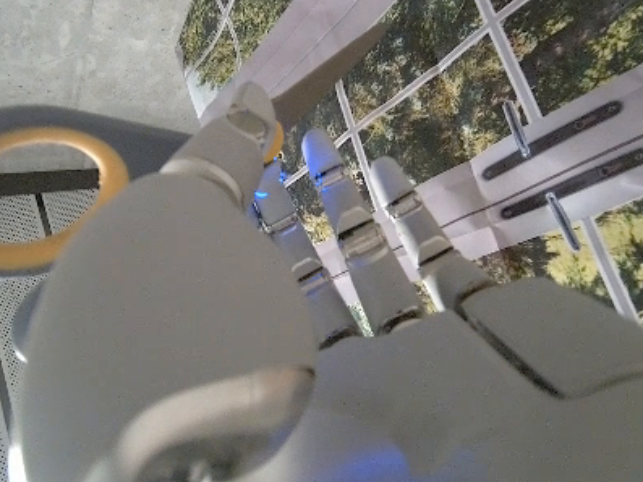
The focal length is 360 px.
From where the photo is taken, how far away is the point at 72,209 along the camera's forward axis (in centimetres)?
122.8

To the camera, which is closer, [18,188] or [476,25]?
[476,25]

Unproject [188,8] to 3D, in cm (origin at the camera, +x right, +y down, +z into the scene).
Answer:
(-33.7, -53.8, 89.6)

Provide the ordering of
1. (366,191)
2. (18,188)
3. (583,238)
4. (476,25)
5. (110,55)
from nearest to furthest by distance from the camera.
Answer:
(583,238), (476,25), (366,191), (110,55), (18,188)

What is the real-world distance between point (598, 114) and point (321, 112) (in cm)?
34.6

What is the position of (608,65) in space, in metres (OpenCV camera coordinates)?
(0.262, -0.149, 0.353)

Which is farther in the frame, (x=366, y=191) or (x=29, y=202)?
(x=29, y=202)

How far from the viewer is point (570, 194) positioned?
0.374 meters

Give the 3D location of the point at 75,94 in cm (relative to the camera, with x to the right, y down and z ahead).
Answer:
(-72.0, -39.3, 101.2)

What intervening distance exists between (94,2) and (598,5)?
0.971 m

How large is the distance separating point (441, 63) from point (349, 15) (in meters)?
0.179

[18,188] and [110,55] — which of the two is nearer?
[110,55]

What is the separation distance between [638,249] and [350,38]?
16.76 inches

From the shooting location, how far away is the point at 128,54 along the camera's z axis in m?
0.981

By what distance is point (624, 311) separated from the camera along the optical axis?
35.1 cm

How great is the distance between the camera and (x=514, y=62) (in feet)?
1.319

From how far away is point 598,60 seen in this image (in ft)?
1.173

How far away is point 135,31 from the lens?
937mm

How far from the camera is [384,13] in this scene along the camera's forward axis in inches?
20.10

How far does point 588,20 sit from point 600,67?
0.043m

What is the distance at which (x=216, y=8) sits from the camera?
784 mm

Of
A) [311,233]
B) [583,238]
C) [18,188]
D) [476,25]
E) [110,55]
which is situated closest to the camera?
[583,238]

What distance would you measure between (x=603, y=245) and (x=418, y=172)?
0.650ft
